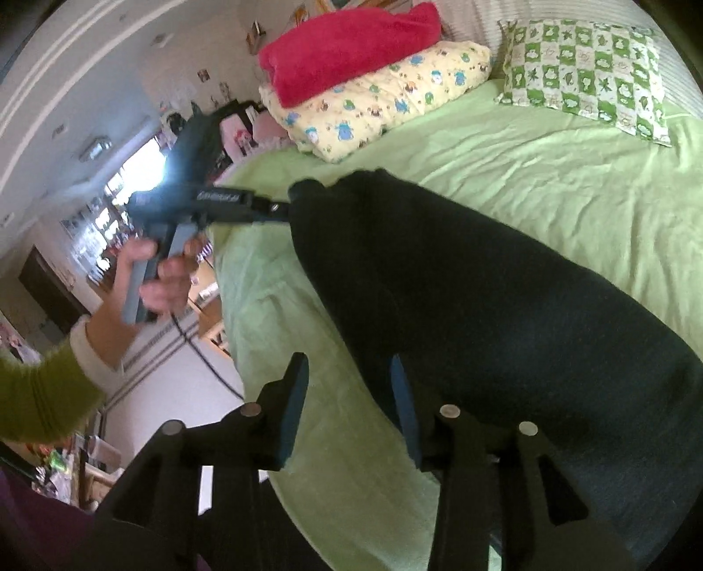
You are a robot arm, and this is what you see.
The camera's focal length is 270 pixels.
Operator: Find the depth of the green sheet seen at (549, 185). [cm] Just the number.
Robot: 20.1
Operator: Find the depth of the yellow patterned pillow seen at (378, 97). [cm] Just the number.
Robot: 41.0
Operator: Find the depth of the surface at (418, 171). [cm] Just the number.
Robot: 31.3
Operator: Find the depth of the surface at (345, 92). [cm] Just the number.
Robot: 41.1
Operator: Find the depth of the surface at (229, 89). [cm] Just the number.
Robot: 201.1
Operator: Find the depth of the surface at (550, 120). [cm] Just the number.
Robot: 26.8
